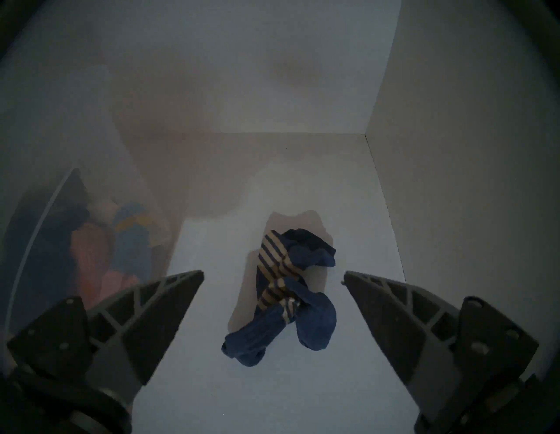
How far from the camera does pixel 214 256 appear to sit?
0.288 meters

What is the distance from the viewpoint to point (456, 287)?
0.176 m

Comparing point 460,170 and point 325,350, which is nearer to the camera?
point 460,170

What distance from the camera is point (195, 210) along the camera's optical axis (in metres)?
0.331

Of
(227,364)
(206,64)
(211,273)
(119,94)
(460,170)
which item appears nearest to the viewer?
(460,170)

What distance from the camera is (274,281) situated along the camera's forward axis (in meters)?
0.232

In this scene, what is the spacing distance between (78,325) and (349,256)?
28.4 cm

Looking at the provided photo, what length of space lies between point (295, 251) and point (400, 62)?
30.0 cm

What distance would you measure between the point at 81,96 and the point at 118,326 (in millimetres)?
165

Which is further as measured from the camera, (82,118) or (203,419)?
(203,419)

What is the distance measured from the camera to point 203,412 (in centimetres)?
18.9

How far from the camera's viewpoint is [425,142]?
0.747 feet

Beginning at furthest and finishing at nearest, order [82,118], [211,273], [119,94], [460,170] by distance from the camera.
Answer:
[119,94]
[211,273]
[460,170]
[82,118]

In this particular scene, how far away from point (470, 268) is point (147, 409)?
362 millimetres

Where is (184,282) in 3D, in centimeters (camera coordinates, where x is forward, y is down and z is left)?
(9.1, 3.0, 4.0)

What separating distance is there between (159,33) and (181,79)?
8.3cm

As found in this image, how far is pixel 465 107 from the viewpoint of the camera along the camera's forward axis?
157 millimetres

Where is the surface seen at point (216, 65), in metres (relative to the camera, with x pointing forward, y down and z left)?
(0.321, -0.242, 0.098)

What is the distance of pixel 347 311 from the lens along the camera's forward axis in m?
0.246

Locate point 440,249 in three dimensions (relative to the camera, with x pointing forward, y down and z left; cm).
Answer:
(20.4, 3.7, -17.2)

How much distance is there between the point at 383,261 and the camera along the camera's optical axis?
0.278 meters

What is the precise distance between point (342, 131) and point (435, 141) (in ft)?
0.753

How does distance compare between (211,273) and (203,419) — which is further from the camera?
(211,273)
